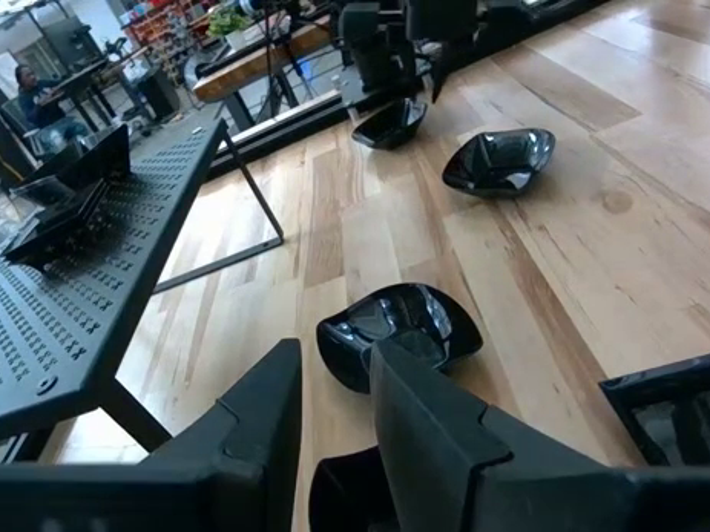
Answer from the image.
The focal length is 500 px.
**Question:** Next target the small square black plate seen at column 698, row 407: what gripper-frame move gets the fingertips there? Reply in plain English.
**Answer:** Move the gripper 15.8 cm to the right, 6.5 cm down and 8.1 cm forward.

